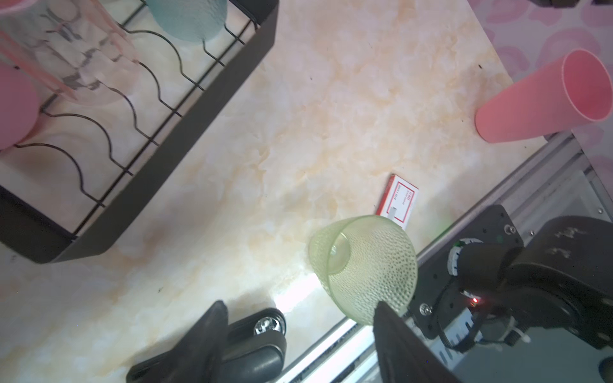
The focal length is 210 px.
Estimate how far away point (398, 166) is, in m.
0.295
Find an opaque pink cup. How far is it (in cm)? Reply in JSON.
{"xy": [514, 118], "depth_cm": 28.0}
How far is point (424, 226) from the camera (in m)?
0.293
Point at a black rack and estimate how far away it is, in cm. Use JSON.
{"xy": [58, 244], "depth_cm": 17.2}
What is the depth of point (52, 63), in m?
0.154
